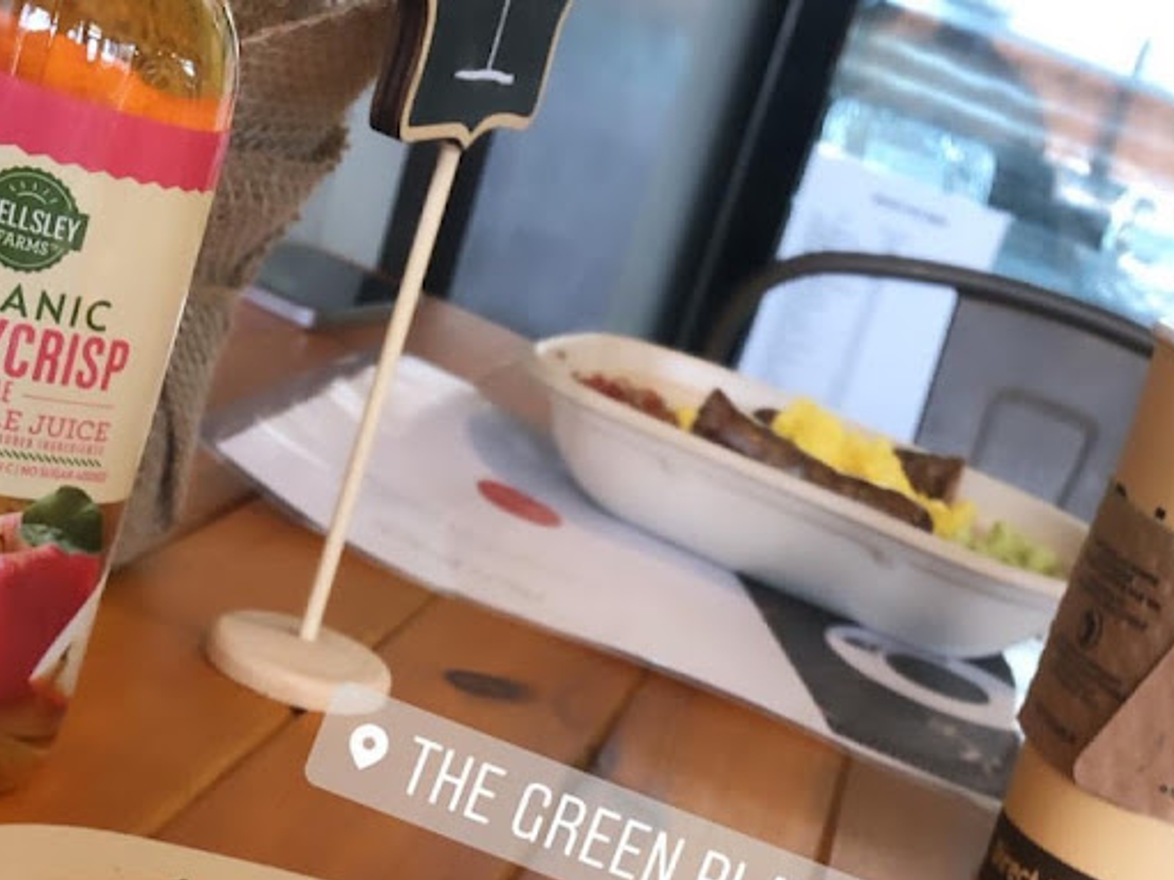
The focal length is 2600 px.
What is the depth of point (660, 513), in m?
0.932
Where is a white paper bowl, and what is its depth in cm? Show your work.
Location: (791, 506)
Edges: (538, 368), (1048, 621)
Size in pixels = sqrt((1048 - 538)^2 + (621 - 368)^2) = 569 px
Actual size: about 20.0 cm
Distance = focal length * actual size / size in pixels = 2600 * 20.0 / 569 = 91.4 cm
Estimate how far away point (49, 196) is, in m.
0.547
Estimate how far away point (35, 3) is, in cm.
54.3
